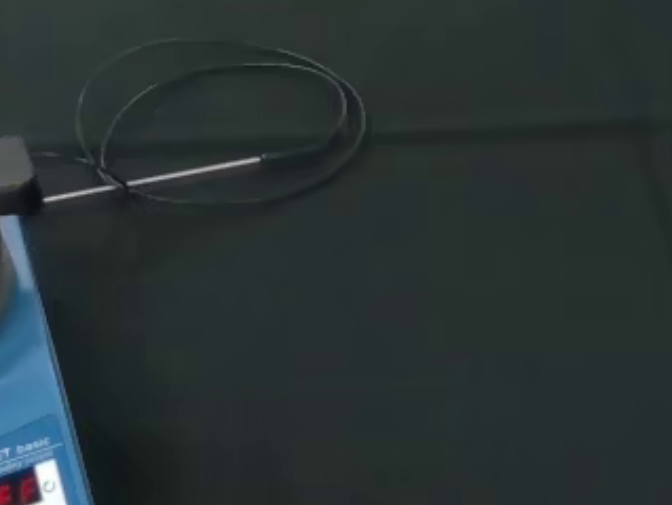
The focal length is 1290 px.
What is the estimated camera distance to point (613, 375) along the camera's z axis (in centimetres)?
64.7

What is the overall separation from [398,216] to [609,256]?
123mm

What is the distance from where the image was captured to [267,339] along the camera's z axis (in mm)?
682

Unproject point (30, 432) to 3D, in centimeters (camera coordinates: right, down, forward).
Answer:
(-13.1, 7.7, 57.9)

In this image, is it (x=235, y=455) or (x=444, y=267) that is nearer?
(x=235, y=455)

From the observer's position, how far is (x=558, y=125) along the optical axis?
794 mm

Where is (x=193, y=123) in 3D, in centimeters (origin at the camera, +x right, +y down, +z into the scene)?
(-9.0, -8.2, 81.9)

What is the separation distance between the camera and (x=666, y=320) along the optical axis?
0.671 metres

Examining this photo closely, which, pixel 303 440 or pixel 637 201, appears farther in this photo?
pixel 637 201

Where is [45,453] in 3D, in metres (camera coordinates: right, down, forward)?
(-0.124, 0.086, 0.574)

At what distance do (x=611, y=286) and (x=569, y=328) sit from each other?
40mm

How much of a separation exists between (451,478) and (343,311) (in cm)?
12.1

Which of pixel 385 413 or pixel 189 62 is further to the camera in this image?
pixel 189 62

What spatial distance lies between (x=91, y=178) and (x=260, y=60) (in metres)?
0.149

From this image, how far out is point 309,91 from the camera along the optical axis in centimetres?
83.5

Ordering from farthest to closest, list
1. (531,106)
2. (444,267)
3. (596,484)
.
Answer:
(531,106)
(444,267)
(596,484)

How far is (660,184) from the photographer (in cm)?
74.8

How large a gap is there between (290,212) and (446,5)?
9.26 inches

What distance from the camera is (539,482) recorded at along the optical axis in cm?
60.4

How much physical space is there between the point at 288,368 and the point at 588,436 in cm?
15.5

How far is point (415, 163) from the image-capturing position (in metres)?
0.776

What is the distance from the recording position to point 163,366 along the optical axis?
0.672 meters

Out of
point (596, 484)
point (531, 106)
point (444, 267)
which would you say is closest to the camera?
point (596, 484)
